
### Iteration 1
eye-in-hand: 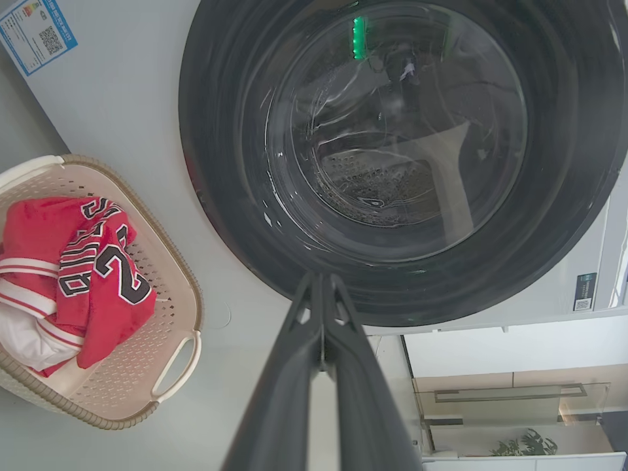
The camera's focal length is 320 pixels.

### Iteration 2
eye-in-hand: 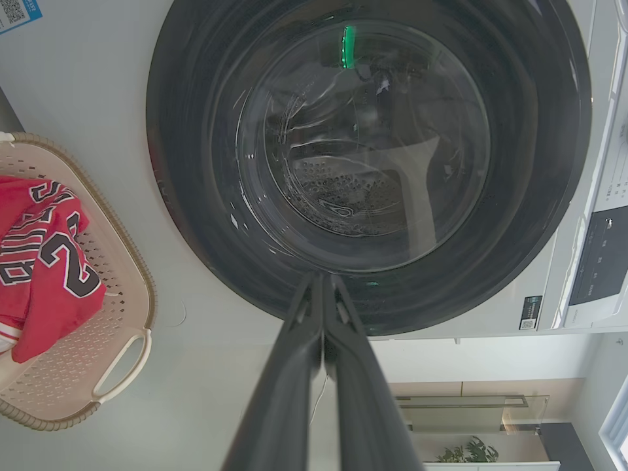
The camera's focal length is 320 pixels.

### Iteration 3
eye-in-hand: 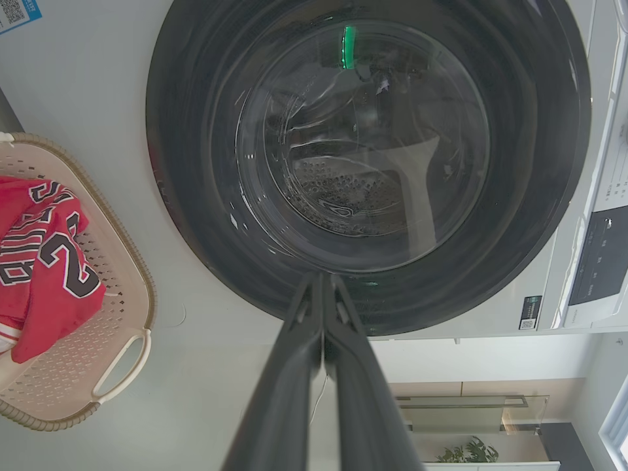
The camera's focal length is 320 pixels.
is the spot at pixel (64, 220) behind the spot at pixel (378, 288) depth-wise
No.
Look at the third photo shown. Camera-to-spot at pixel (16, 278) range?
27 centimetres.
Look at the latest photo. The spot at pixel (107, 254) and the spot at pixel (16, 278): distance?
11 centimetres.
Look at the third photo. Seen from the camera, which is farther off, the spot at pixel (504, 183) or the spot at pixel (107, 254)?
The spot at pixel (107, 254).
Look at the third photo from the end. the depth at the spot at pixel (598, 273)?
34 centimetres.
